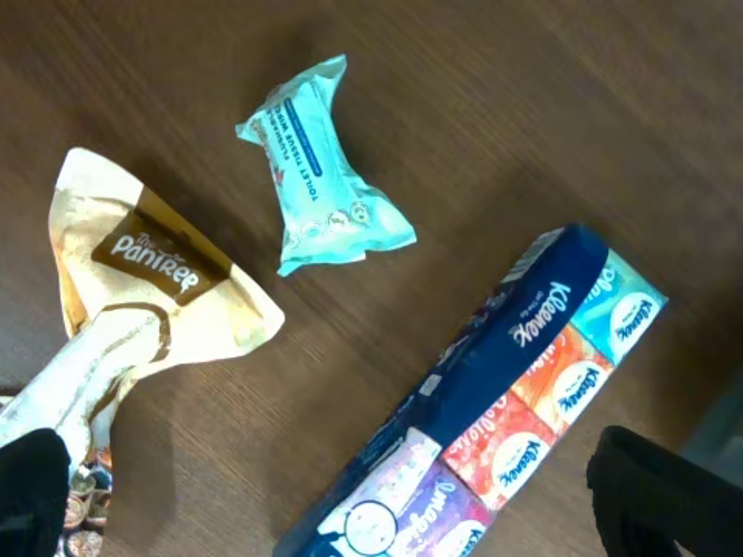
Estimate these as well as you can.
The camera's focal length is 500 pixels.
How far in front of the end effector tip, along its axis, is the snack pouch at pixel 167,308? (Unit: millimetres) It's 165 mm.
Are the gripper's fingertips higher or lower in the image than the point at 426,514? In the image, the gripper's fingertips appear higher than the point at 426,514.
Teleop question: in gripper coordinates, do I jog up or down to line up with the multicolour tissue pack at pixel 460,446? Move the gripper down.
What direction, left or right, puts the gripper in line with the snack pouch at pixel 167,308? For the snack pouch at pixel 167,308, it's left.
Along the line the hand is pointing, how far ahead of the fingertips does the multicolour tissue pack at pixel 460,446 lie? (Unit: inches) 5 in along the approach axis.
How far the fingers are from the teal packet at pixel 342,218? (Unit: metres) I estimate 0.20 m.
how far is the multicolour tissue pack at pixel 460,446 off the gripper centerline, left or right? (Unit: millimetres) Best guess: 60 mm to the right.
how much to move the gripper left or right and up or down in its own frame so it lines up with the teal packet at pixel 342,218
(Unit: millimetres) Shift 3 mm to the left and 22 mm down.
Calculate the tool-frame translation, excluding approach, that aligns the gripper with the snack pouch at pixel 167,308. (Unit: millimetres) In the gripper's own frame, pointing the fingers straight at the snack pouch at pixel 167,308 calls for a shift of 97 mm to the left and 61 mm down.
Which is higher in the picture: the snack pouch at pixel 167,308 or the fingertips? The snack pouch at pixel 167,308 is higher in the picture.
